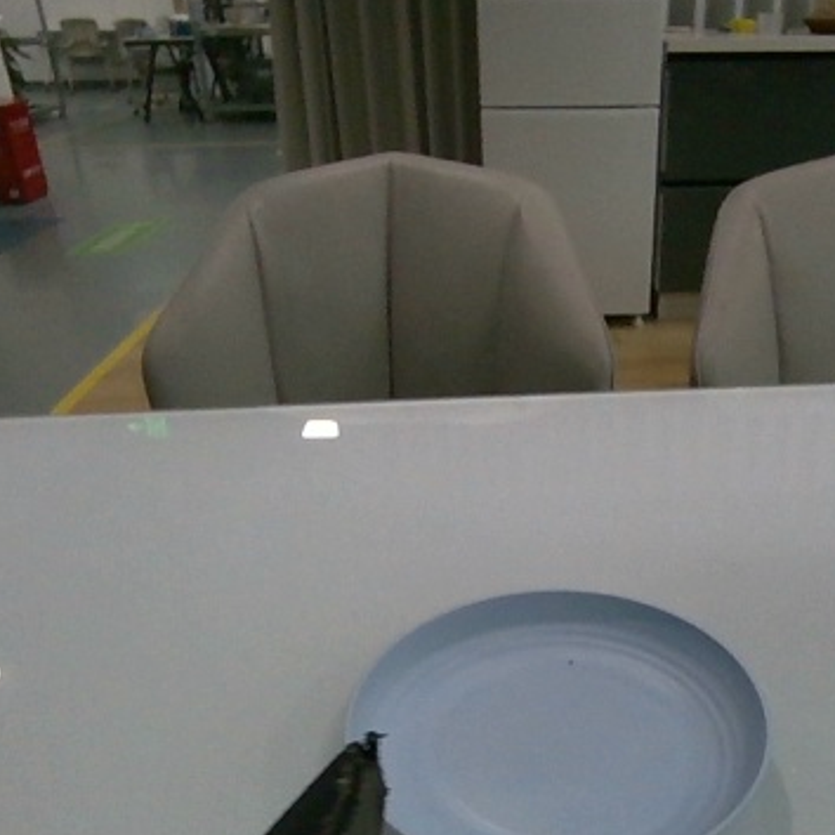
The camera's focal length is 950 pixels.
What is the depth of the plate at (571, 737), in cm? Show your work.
Real size ≈ 18.2 cm
Edge pixels: (383, 739), (767, 739)
Apparent size = 767 - 383 = 384 px
Distance from the camera = focal length · real size / apparent size = 950 · 18.2 / 384 = 45.0 cm
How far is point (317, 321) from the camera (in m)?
1.001
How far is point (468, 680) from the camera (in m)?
0.498
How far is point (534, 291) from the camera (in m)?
0.947
